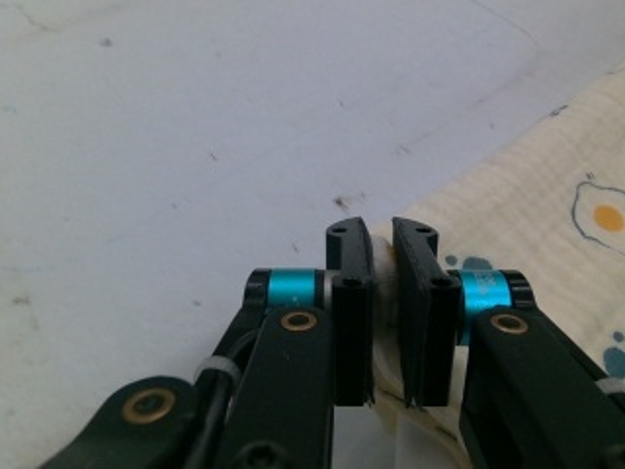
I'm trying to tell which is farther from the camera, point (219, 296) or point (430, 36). Point (430, 36).
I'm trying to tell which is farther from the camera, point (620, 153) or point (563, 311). Point (620, 153).
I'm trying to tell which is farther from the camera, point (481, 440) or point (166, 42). Point (166, 42).
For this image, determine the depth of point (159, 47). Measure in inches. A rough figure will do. 9 inches.
